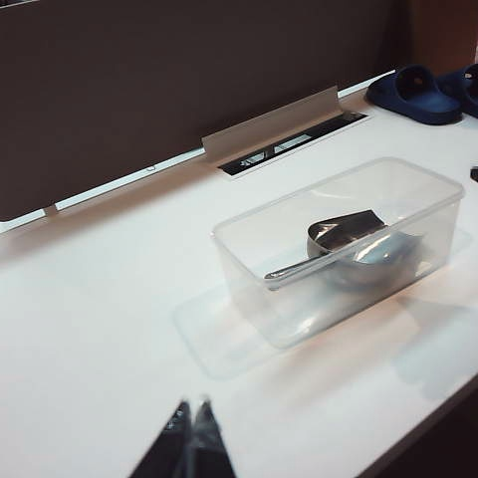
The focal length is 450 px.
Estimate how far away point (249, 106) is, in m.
0.976
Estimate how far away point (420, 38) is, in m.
1.088
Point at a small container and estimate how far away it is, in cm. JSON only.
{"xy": [415, 201], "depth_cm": 59.6}
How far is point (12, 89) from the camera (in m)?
0.708
